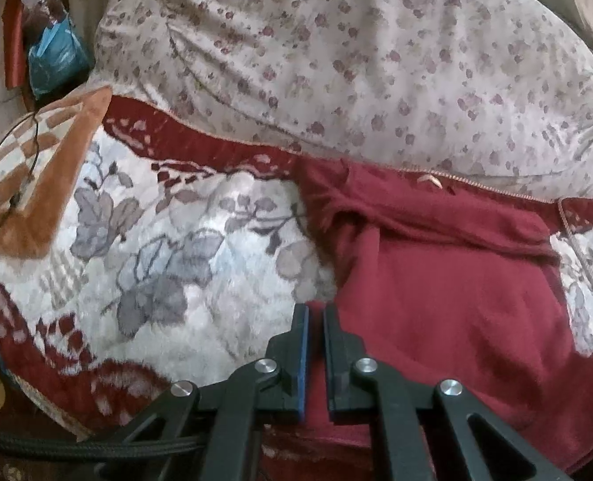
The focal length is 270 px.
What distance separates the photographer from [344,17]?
382 mm

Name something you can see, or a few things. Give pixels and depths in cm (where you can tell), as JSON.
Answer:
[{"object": "blue bag", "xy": [56, 55]}, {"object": "red garment", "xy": [443, 280], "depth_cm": 25.1}, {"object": "patterned blanket", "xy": [156, 263], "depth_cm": 26.2}, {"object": "floral pillow", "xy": [355, 59], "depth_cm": 41.2}]

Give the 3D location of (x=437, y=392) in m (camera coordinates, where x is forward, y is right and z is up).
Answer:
(0.063, 0.041, -0.045)

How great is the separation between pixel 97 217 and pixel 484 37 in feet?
2.544

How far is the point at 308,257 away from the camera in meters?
0.274

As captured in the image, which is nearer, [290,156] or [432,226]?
[432,226]

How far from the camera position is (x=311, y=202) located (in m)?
0.308

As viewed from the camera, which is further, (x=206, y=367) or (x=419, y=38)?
(x=419, y=38)

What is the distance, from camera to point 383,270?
25.7cm

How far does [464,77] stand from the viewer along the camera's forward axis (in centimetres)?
39.7

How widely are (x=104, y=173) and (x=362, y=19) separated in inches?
20.44

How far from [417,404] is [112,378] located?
23.0 centimetres

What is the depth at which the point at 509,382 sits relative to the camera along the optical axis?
0.163 m

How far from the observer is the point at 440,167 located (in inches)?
18.02

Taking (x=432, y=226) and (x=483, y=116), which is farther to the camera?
(x=483, y=116)

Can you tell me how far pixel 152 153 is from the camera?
405 millimetres

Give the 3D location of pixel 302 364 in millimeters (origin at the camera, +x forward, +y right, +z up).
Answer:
(83, 2, -41)

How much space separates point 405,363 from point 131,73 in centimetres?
74.1
